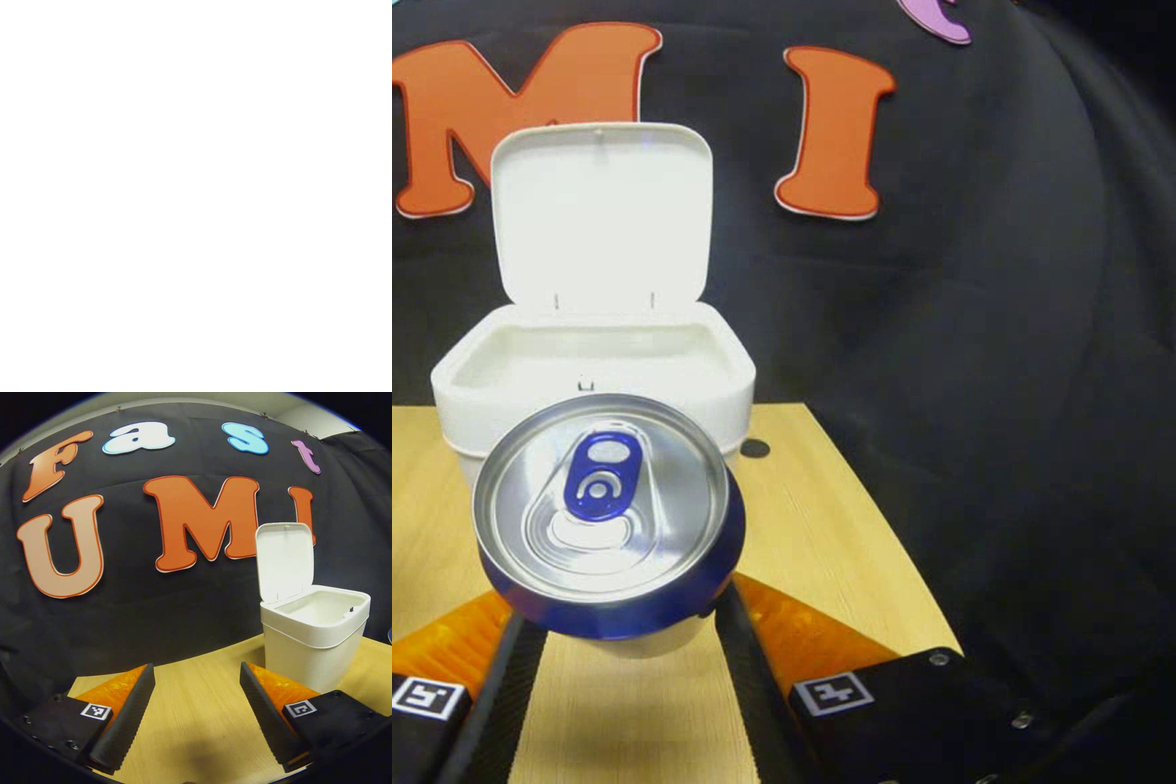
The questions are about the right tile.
Judging from the image, how far is the blue pop can seen at (605, 513) from the spot at (856, 556)? Say it as you would aloud. -> forty-one centimetres
From the spot at (511, 512), how far is the spot at (954, 320)? Say it as you would aloud. -> sixty-seven centimetres
Is the blue pop can seen at (605, 513) further back in the scene than the spot at (746, 454)? -> nope
So how far away from us is the spot at (856, 556) in this picture? Say it as you would aloud. -> forty-four centimetres
Is the spot at (954, 320) or is the spot at (787, 556) the farther one from the camera? -> the spot at (954, 320)
How far is the spot at (787, 556) from the spot at (746, 454)? Say it as you would aloud. -> nineteen centimetres
